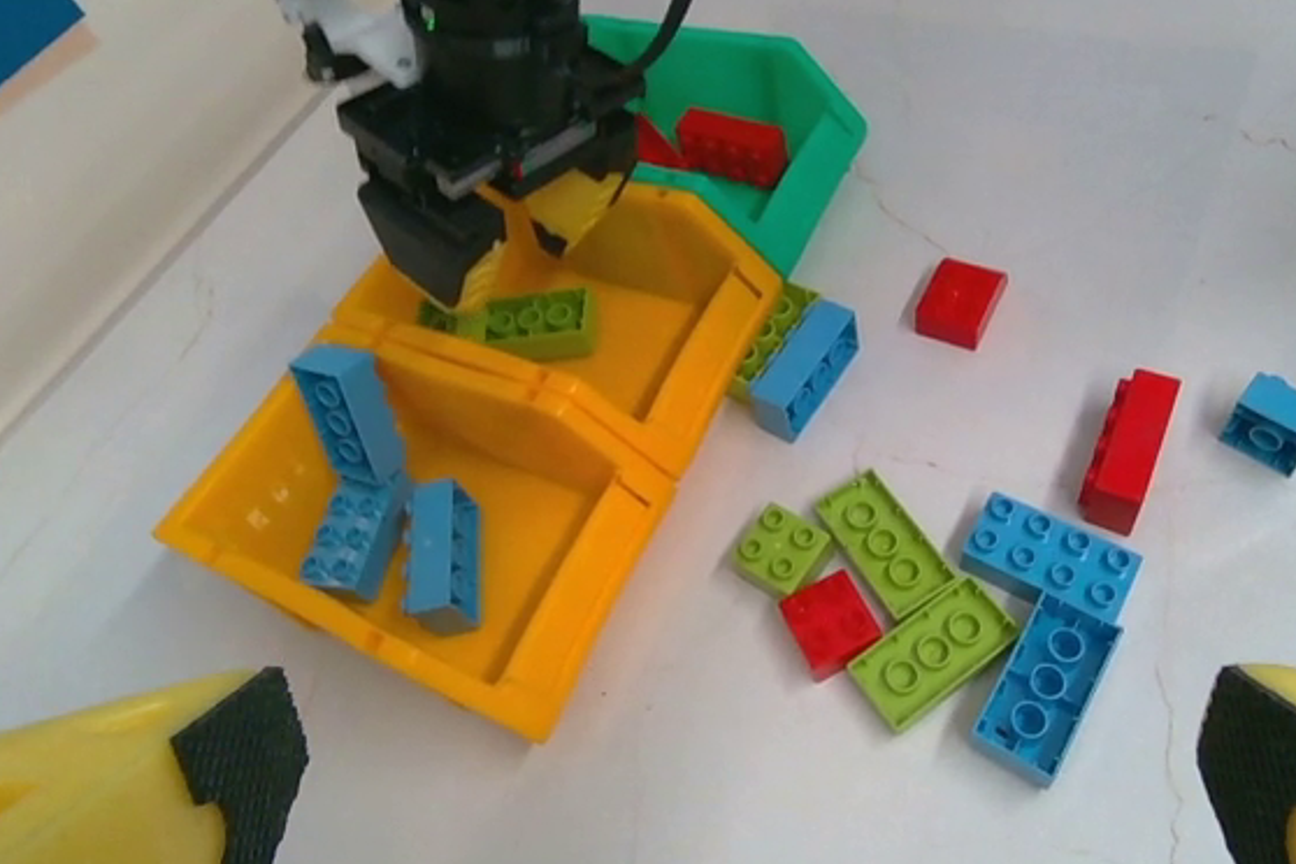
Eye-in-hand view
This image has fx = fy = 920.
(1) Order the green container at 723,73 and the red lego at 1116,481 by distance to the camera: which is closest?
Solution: red lego
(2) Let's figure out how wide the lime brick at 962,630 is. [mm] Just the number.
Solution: 32
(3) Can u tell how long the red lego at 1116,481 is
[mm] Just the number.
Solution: 70
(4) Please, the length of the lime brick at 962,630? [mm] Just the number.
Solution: 63
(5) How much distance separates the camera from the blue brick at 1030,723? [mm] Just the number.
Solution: 337
